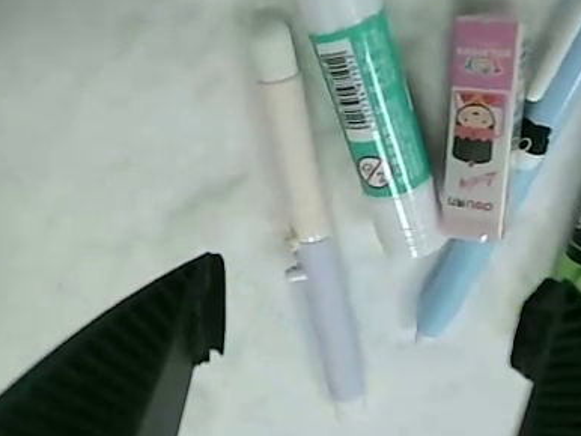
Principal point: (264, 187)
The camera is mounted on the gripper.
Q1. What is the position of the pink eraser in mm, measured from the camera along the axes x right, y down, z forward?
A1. (53, -34, 162)

